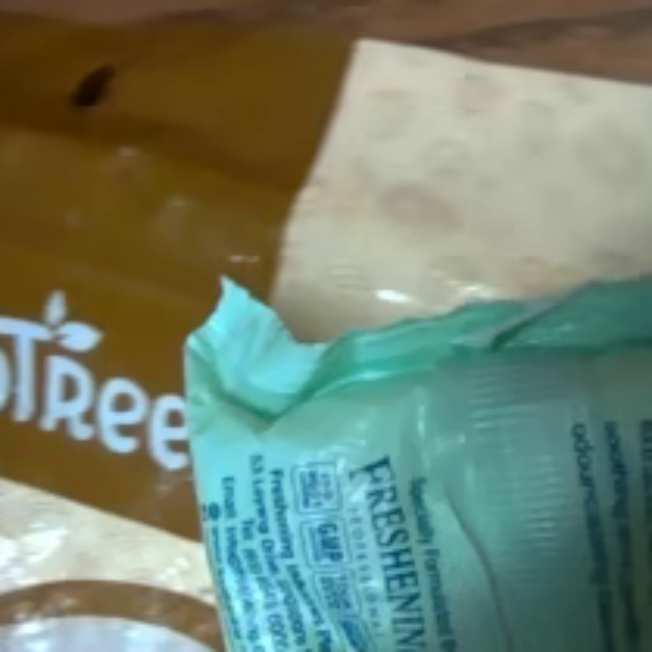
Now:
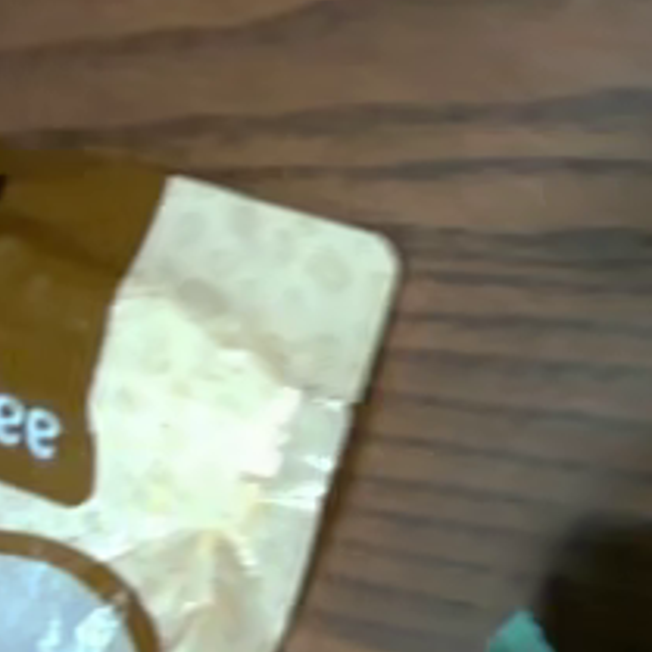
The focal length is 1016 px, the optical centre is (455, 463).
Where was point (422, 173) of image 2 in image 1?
out of view
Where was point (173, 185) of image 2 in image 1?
[363, 53]
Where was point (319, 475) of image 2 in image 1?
hidden
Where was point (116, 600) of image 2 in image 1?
out of view
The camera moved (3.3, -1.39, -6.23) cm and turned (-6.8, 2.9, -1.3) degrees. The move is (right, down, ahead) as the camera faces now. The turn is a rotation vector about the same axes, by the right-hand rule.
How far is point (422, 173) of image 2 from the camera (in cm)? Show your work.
Match in image 1: out of view, so can't triangulate
Depth by eye ≈ 16.6 cm
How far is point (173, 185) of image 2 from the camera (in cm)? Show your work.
Match in image 1: (363, 53)
Lens distortion: small
With the camera's turn undone = (363, 53) rotated by (6.8, -2.9, 1.3) degrees = (315, -101)
Disparity in y = -101 − 185 = -286 px
Pixels from centre = -101 − 463 = -564 px
Depth = (focal length × move down − pixels from centre × move ahead) / disparity = (1016 × (-1.39) − (-564) × (-6.23)) / (-286) = (-1412.24 − 3513.72) / (-286) = -4925.96 / (-286) = 17.2 cm
